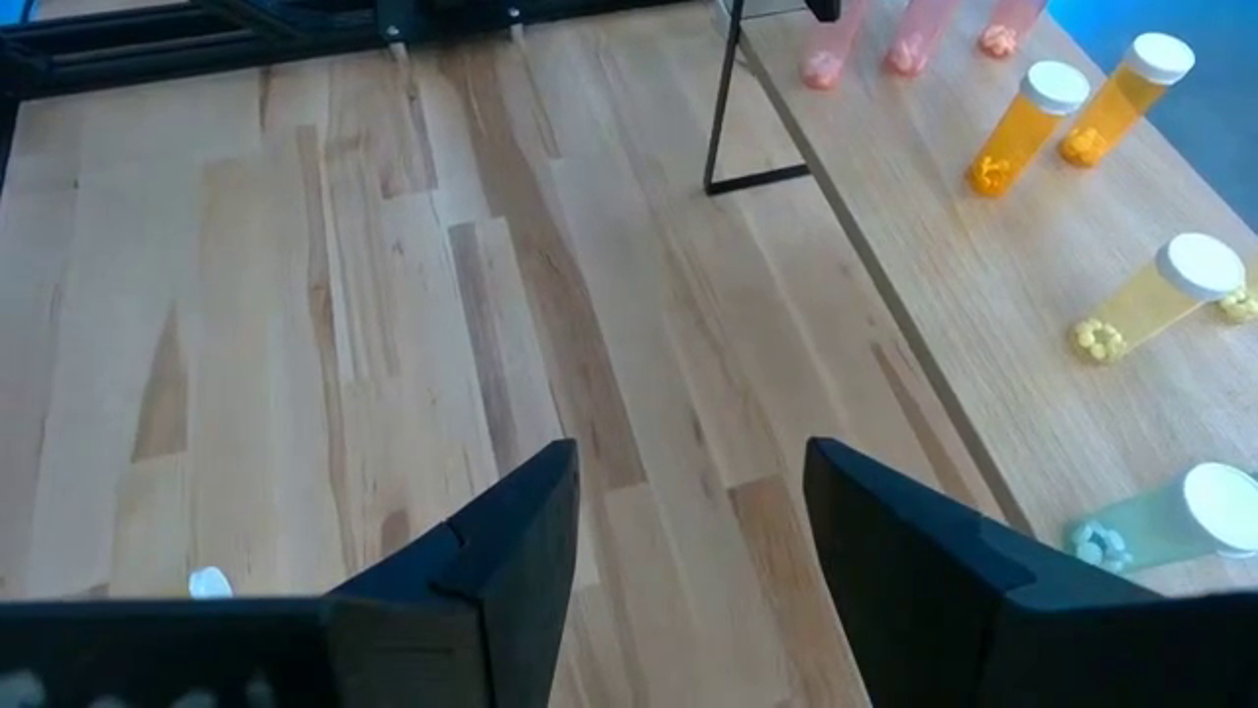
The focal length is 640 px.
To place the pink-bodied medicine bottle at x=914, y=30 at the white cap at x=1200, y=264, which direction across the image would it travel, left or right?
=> right
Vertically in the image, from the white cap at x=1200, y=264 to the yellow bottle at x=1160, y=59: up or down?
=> up
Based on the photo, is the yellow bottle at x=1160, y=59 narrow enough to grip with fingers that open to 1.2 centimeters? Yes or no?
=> no
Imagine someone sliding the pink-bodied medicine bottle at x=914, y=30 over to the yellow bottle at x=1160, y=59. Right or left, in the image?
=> right
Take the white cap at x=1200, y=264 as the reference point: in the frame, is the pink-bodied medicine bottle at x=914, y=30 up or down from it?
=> up
